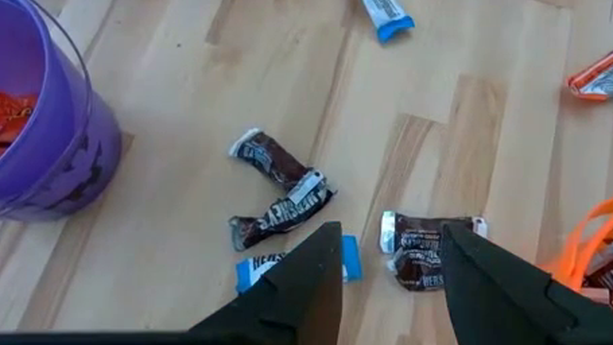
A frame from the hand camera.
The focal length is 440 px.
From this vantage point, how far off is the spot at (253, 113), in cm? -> 36.4
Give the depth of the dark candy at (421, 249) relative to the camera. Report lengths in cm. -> 30.8
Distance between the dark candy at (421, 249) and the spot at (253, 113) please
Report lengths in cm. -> 17.2
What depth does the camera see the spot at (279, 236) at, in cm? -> 33.1
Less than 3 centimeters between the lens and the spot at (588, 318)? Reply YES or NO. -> NO
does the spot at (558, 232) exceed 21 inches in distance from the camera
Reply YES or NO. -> NO
